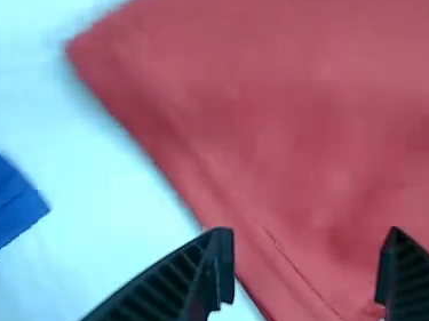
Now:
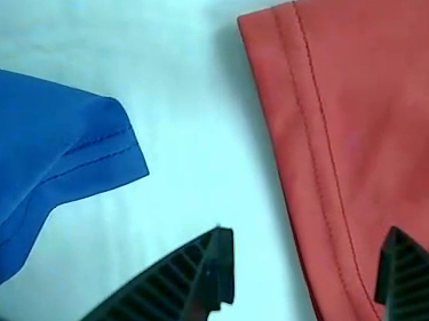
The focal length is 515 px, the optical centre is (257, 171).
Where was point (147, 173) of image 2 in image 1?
[48, 210]
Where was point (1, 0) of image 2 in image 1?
out of view
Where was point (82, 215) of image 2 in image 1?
[13, 259]
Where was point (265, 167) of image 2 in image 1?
[161, 173]
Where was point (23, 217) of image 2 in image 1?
out of view
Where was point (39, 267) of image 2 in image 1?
out of view
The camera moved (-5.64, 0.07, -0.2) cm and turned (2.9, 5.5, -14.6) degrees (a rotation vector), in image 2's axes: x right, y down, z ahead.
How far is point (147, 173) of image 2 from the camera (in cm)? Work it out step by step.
Match in image 1: (48, 210)
Lens distortion: small
Without the rotation = (48, 210) rotated by (-2.9, -5.5, 14.6) degrees = (-19, 175)
Parallax in x = -19 - 147 = -166 px
Pixels from centre = -19 - 257 = -276 px
Depth = (focal length × move right - pixels from centre × move ahead) / parallax = (515 × (-5.64) - (-276) × (-0.2)) / (-166) = (-2904.6 - 55.2) / (-166) = -2959.8 / (-166) = 17.8 cm
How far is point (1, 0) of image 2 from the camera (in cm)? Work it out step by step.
Match in image 1: out of view, so can't triangulate
Estimated depth ≈ 16.6 cm
